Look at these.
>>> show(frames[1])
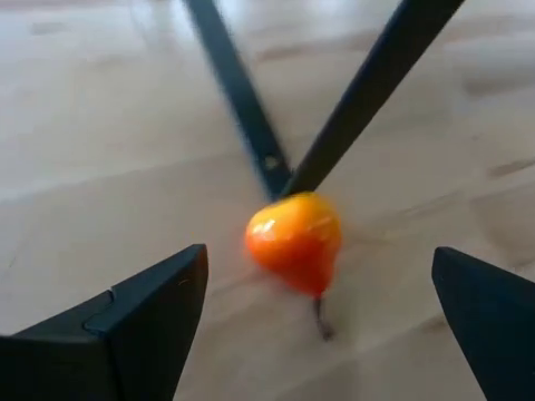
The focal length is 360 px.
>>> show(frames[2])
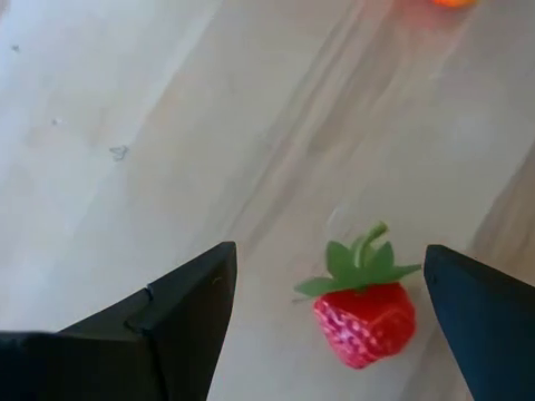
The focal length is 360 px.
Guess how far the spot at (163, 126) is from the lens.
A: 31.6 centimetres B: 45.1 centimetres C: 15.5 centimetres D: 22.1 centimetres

C

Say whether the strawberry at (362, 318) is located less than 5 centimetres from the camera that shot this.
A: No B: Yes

A

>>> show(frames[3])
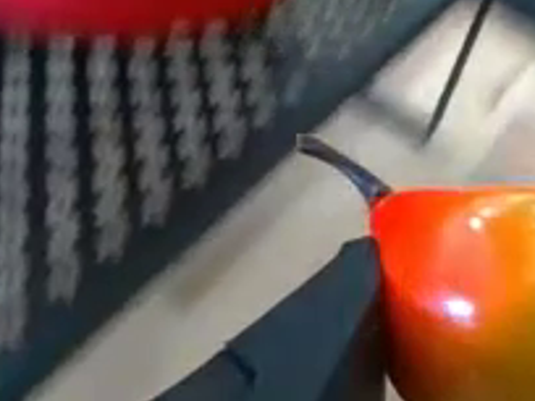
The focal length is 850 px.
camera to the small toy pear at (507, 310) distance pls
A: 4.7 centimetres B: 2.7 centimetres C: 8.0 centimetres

C

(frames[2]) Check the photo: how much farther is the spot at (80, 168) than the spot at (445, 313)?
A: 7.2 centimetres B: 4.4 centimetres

A

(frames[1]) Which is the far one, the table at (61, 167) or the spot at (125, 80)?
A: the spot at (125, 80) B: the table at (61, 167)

A

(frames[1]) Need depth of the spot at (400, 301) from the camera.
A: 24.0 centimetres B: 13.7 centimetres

B

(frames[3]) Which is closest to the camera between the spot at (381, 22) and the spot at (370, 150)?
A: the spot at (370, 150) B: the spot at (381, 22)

B

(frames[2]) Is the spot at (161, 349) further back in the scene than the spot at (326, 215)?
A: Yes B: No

B

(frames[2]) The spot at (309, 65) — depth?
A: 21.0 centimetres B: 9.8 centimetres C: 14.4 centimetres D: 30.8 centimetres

C

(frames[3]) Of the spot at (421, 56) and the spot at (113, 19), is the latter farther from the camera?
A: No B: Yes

A

